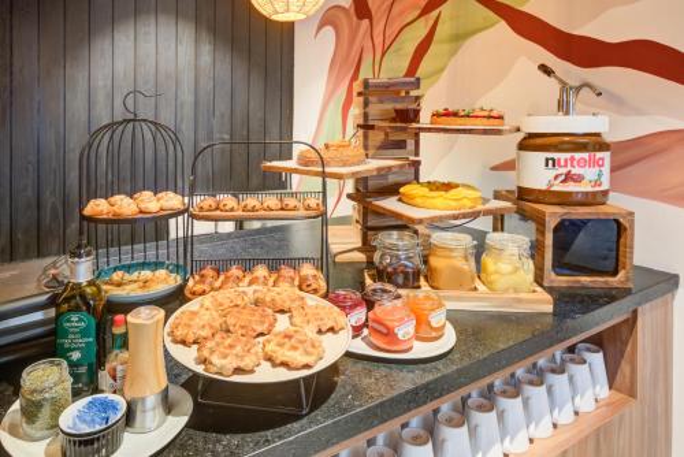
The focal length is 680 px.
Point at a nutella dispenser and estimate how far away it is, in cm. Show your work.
Location: (564, 153)
Endpoints: (562, 204), (565, 81)
Size in pixels = √((565 − 562)² + (204 − 81)²) = 123 px
Actual size ≈ 31.5 cm
Distance from the camera = focal length × actual size ÷ size in pixels = 680 × 31.5 ÷ 123 = 174.1 cm
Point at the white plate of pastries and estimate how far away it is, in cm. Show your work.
Location: (257, 334)
Endpoints: (164, 335), (350, 333)
Size in pixels = √((350 − 164)² + (335 − 333)²) = 186 px
Actual size ≈ 33.1 cm
Distance from the camera = focal length × actual size ÷ size in pixels = 680 × 33.1 ÷ 186 = 121.0 cm
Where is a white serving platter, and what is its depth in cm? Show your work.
Location: (266, 367)
Endpoints: (168, 352), (346, 349)
Size in pixels = √((346 − 168)² + (352 − 349)²) = 178 px
Actual size ≈ 30.2 cm
Distance from the camera = focal length × actual size ÷ size in pixels = 680 × 30.2 ÷ 178 = 115.4 cm
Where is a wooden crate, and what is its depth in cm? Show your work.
Location: (568, 214)
Endpoints: (494, 196), (632, 263)
Size in pixels = √((632 − 494)² + (263 − 196)²) = 153 px
Actual size ≈ 38.9 cm
Distance from the camera = focal length × actual size ÷ size in pixels = 680 × 38.9 ÷ 153 = 172.9 cm
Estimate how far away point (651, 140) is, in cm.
183.7
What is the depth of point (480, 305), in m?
1.625
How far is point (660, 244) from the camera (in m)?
1.861
